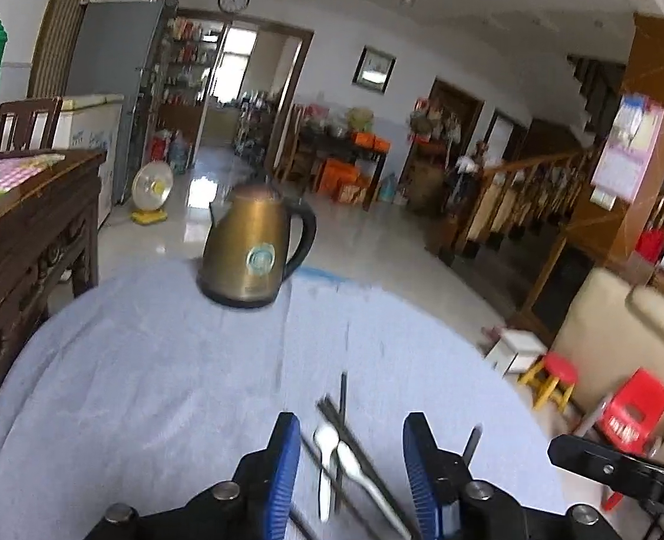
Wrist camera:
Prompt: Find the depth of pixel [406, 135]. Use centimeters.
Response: 479.2

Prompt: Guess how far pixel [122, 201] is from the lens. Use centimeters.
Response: 257.5

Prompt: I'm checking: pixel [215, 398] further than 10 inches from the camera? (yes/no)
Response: Yes.

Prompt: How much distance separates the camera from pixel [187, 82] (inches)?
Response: 149.5

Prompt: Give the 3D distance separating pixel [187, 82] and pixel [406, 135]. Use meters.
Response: 2.979

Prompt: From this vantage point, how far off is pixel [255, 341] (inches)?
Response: 21.2

